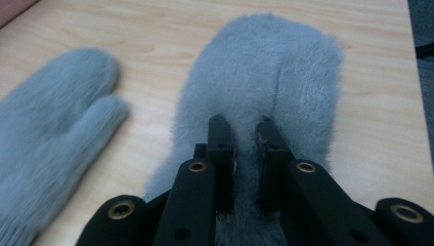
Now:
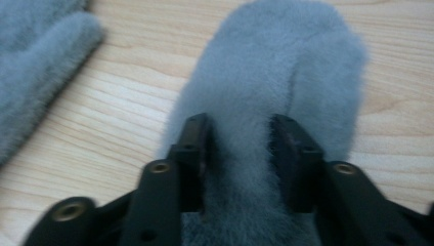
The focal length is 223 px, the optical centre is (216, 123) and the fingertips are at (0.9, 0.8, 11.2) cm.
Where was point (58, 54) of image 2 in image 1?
[92, 137]
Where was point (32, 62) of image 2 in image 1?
[72, 145]
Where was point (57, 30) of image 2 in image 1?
[93, 113]
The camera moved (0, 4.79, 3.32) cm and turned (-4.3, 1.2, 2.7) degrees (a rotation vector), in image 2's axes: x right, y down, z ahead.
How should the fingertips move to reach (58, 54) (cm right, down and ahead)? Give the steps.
Same point in image 1: (92, 137)
Lens distortion: small
With the camera's turn undone = (92, 137) rotated by (4.3, -1.2, -2.7) degrees = (87, 126)
Disparity in y = 126 − 54 = 72 px
Pixels from centre = 126 − 123 = 3 px
Depth = (focal length × move down − pixels from centre × move ahead) / disparity = (223 × 4.79 − 3 × 3.32) / 72 = (1068.17 − 9.96) / 72 = 1058.21 / 72 = 14.7 cm
Right of the camera = (x − centre x) × depth / focal length = (58 − 216) × 14.7 / 223 = -10.4 cm
Down from the camera = (y − centre y) × depth / focal length = (54 − 123) × 14.7 / 223 = -4.5 cm
From the fingertips = (right, down, depth) − fingertips = (-10.4, -4.5, 14.7) − (0.9, 0.8, 11.2) = (-11.3, -5.3, 3.5) cm
Between the fingers? no
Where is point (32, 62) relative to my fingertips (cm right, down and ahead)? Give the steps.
Same point in image 1: (72, 145)
Lens distortion: small
With the camera's turn undone = (72, 145) rotated by (4.3, -1.2, -2.7) degrees = (67, 135)
Disparity in y = 135 − 62 = 73 px
Pixels from centre = 135 − 123 = 12 px
Depth = (focal length × move down − pixels from centre × move ahead) / disparity = (223 × 4.79 − 12 × 3.32) / 73 = (1068.17 − 39.84) / 73 = 1028.33 / 73 = 14.1 cm
Right of the camera ≈ -11.8 cm
Down from the camera ≈ -3.9 cm
From the fingertips = (right, down, depth) − fingertips = (-11.8, -3.9, 14.1) − (0.9, 0.8, 11.2) = (-12.7, -4.7, 2.9) cm
Between the fingers? no
